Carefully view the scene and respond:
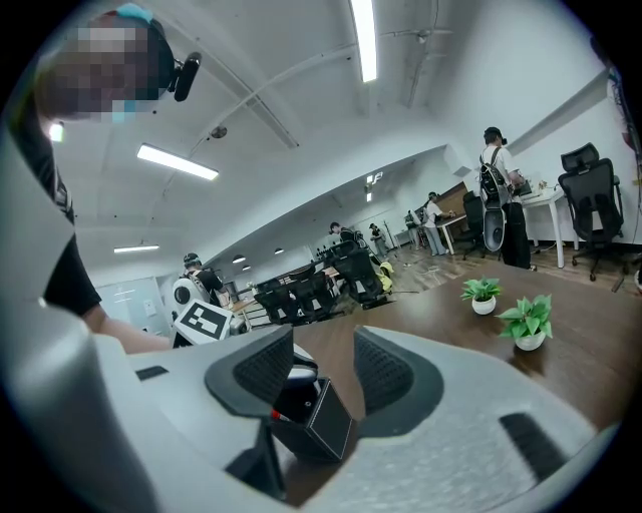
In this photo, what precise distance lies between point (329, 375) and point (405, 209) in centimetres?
523.1

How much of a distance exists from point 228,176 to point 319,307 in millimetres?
3511

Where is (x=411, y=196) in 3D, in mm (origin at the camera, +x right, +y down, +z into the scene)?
(2905, -1787, 4353)

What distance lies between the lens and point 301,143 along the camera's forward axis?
2.79 meters

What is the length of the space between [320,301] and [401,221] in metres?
4.01

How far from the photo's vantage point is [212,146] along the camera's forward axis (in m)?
2.08

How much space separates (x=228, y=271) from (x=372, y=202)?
5410 mm

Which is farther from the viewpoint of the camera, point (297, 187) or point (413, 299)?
point (297, 187)

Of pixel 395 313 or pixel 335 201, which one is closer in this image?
pixel 395 313

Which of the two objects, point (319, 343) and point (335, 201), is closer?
point (319, 343)

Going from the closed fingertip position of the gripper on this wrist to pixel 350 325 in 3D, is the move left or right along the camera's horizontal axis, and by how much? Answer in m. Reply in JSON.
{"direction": "right", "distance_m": 0.123}

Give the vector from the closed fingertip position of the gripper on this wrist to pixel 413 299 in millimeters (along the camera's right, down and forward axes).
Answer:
(380, 141, 443)

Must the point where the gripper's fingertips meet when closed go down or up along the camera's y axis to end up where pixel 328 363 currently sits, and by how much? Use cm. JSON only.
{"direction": "down", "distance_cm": 28.2}

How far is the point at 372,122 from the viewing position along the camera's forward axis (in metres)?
2.34

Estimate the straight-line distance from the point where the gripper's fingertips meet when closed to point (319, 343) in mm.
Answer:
519

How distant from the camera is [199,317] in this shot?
0.522 feet

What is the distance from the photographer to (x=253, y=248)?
4.75 meters

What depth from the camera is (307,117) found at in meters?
2.25

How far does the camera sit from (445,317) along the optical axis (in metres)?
0.35

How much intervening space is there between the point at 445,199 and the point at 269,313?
187.37 inches

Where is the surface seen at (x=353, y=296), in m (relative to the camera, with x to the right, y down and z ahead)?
(0.411, 0.583, 1.922)

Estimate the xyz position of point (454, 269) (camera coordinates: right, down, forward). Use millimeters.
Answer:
(2355, 308, 2179)

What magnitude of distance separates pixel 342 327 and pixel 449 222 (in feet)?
11.54

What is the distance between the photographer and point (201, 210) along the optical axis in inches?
145.51

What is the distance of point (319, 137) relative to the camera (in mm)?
2676

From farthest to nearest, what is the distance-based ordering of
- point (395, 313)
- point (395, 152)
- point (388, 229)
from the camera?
point (388, 229)
point (395, 152)
point (395, 313)

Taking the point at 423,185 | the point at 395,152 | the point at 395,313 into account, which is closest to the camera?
the point at 395,313
